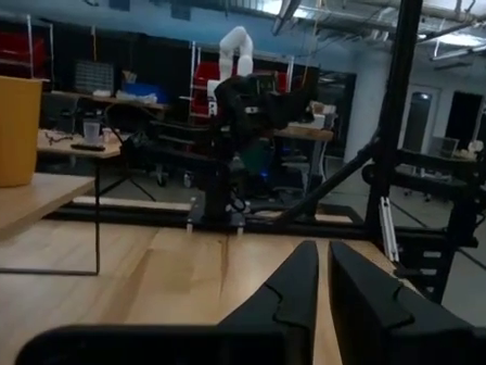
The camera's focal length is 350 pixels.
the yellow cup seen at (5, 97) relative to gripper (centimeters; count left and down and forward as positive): [+32.5, -3.0, +29.2]
